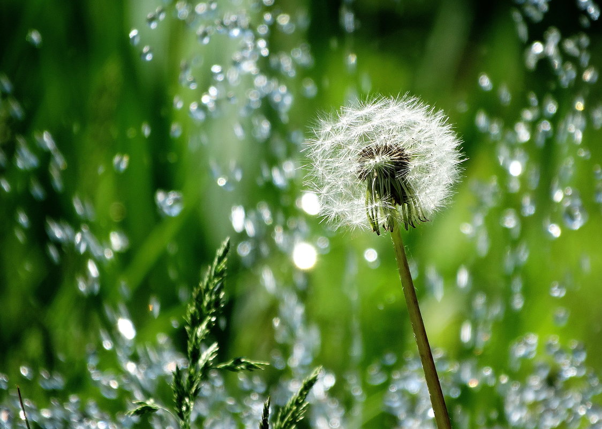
A string stretched from the point at (205, 322) to the seed head center at (384, 171) would measure 6.3 cm.
The estimated depth of the point at (434, 137) from the camera is 27.0 cm.
Along the camera's viewing axis, the seed head center at (384, 171) is 21.9 cm out.
